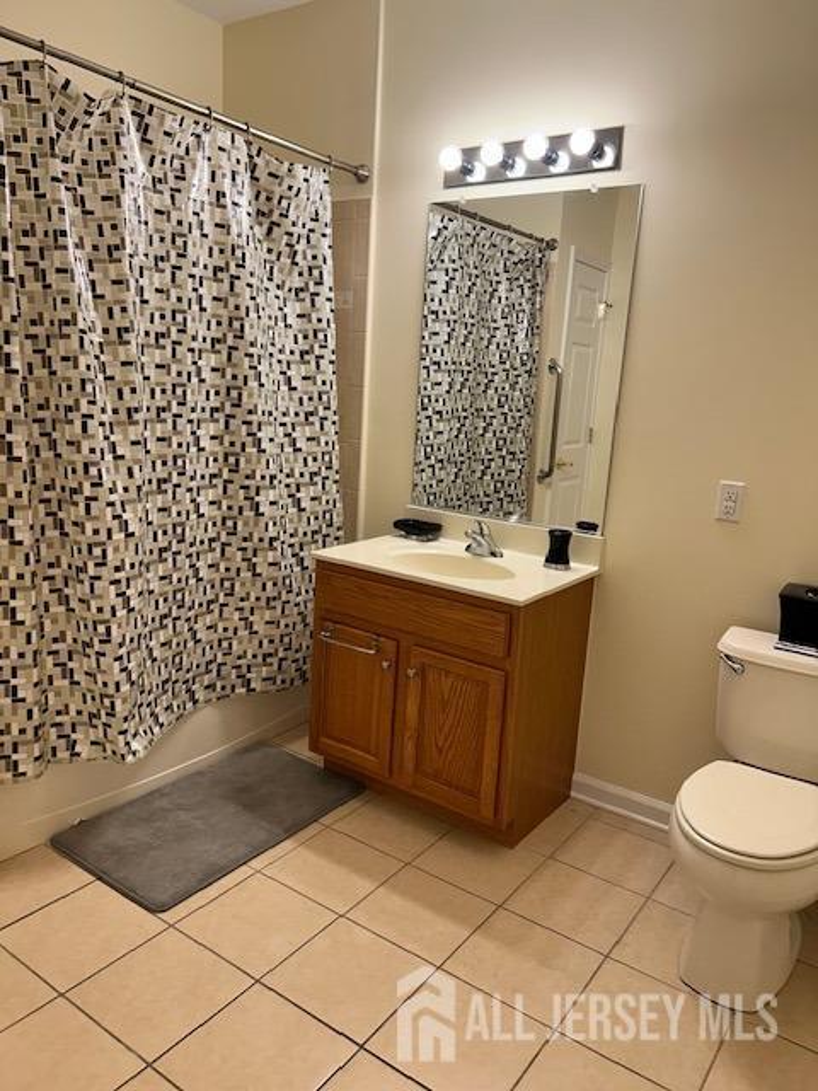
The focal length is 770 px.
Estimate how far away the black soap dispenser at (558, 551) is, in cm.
240.2
